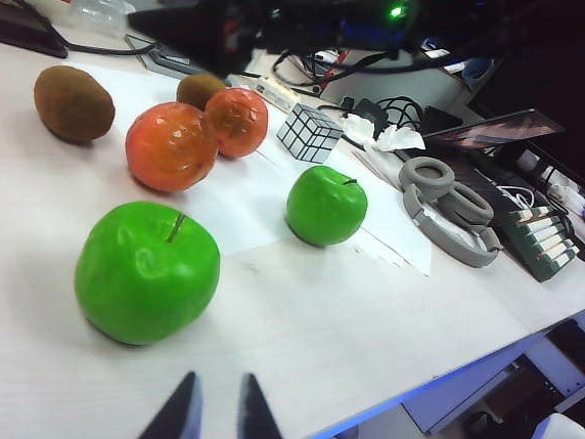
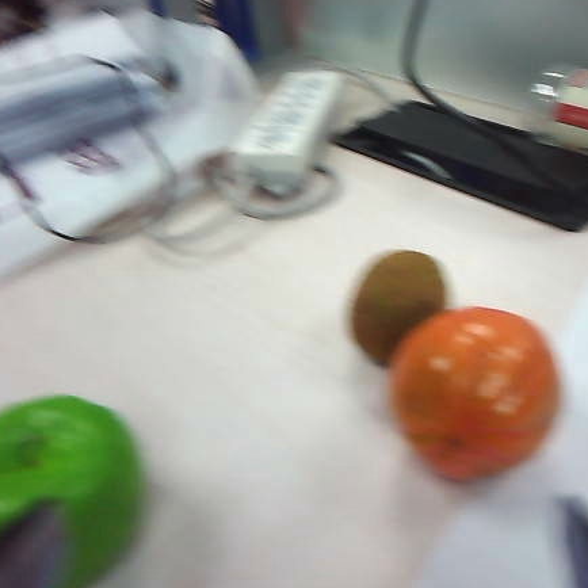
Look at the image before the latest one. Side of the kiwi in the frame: left.
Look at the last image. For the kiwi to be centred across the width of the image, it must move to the left.
